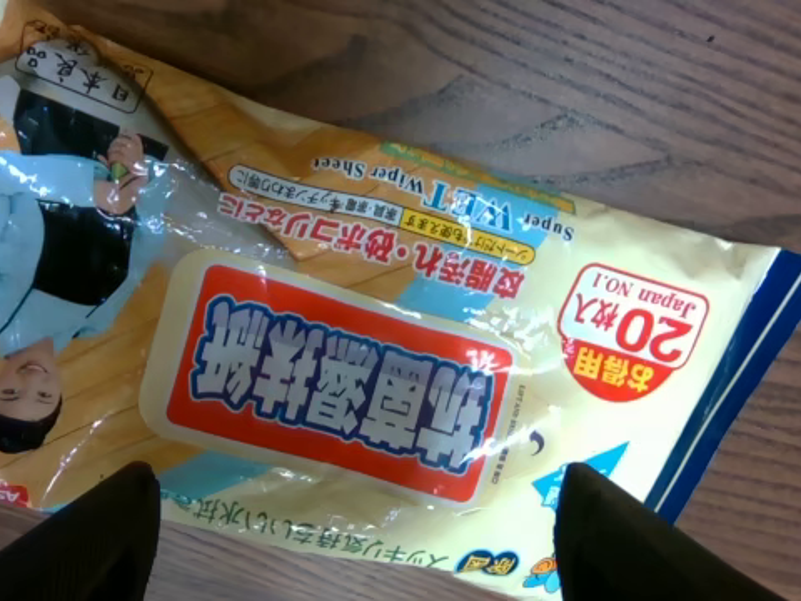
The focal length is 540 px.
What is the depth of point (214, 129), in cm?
12.5
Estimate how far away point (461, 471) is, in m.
0.144
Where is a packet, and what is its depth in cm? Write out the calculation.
Pixel: (282, 309)
Endpoints: (275, 544), (406, 146)
Apparent size = √((406 − 275)² + (544 − 146)²) = 419 px
Real size ≈ 10.8 cm
Distance from the camera = focal length × real size / apparent size = 540 × 10.8 / 419 = 13.9 cm
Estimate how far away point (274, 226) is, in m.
0.132
